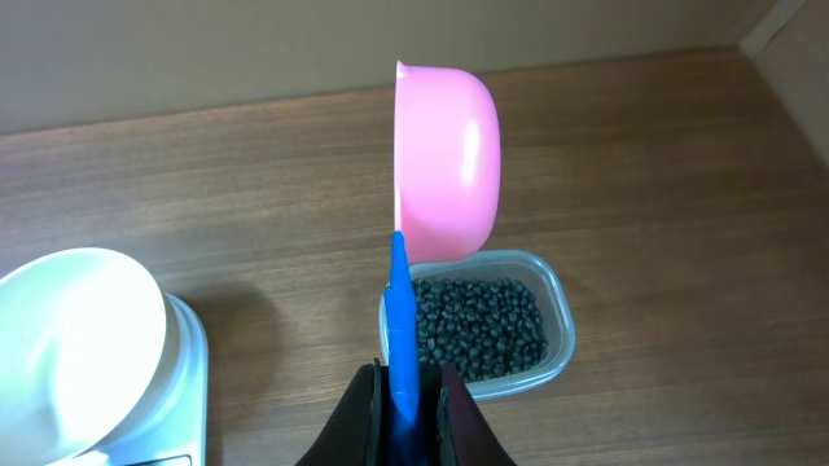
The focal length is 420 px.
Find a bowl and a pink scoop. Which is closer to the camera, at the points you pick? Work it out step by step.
Bowl: at (490, 264), depth ≈ 38.5 cm
Pink scoop: at (447, 140), depth ≈ 12.6 cm
Compare the depths: 12.6 < 38.5
Closer: pink scoop
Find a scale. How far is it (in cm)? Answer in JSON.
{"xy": [162, 442], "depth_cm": 35.7}
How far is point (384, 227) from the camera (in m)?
0.47
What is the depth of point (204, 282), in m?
0.45
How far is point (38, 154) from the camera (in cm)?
51.9
